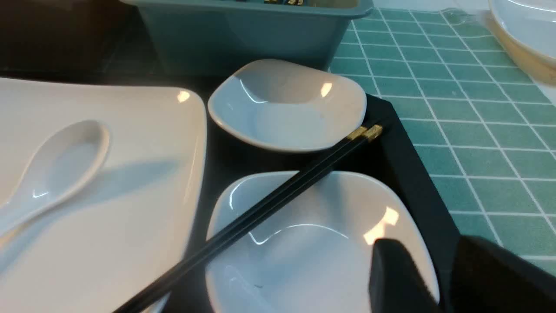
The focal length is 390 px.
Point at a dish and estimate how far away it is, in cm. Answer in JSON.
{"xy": [286, 105], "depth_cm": 37.4}
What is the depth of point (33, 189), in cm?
26.3
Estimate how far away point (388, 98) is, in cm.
41.1
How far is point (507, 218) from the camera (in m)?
0.299
